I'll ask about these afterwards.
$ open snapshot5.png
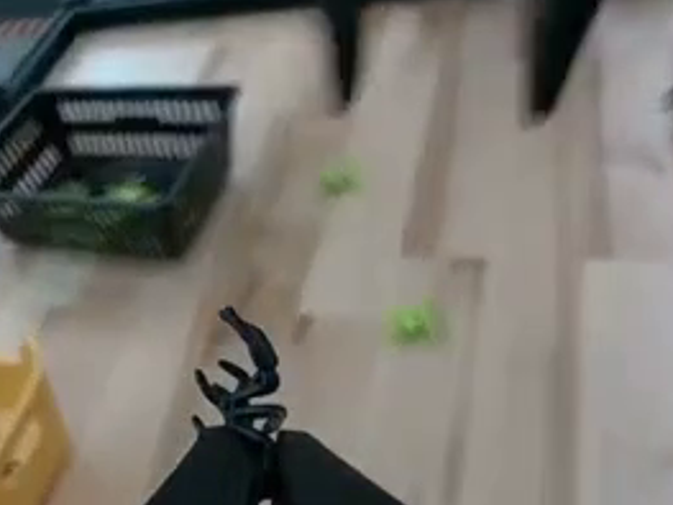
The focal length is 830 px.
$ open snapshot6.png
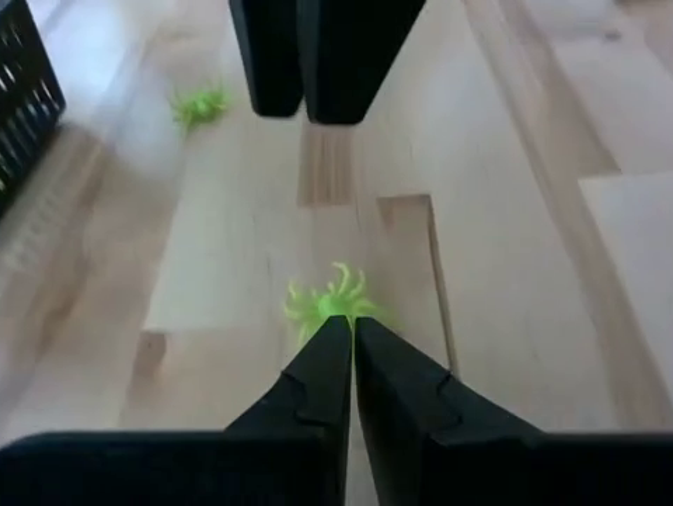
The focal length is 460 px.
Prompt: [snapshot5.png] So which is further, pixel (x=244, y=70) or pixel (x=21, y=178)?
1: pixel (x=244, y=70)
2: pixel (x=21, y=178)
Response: 1

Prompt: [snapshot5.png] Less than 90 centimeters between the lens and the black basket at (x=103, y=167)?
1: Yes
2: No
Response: 1

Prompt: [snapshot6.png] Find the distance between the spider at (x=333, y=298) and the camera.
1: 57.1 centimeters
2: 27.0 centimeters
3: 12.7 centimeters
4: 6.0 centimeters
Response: 3

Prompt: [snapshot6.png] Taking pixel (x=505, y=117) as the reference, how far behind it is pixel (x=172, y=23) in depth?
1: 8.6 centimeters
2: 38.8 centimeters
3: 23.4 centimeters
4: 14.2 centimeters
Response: 1

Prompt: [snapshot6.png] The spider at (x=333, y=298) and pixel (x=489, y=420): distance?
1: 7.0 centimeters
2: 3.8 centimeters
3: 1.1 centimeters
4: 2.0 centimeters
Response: 1

